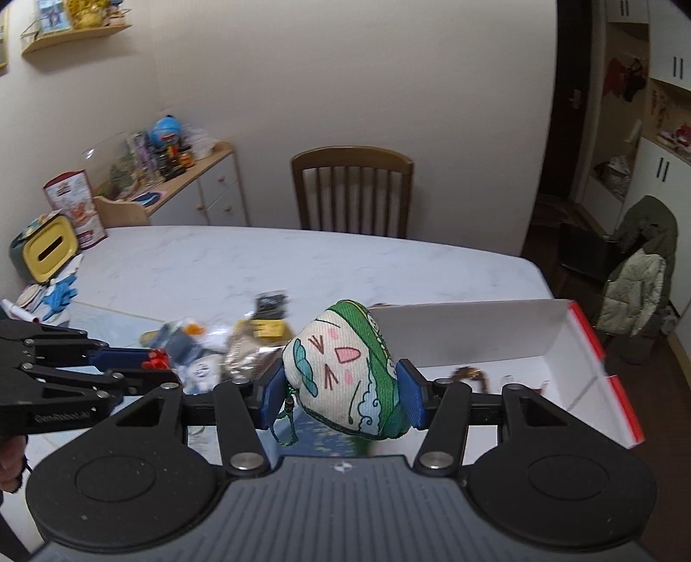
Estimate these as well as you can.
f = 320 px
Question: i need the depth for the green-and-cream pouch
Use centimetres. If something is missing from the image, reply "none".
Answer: 12 centimeters

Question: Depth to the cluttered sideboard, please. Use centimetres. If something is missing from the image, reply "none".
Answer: 97 centimeters

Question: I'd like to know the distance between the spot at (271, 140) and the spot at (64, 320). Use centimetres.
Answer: 101 centimeters

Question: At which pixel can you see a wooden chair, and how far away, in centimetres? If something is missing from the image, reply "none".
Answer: (352, 190), 121 centimeters

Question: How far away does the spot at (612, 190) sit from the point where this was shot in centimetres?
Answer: 182 centimeters

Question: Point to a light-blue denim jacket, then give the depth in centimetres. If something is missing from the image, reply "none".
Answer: none

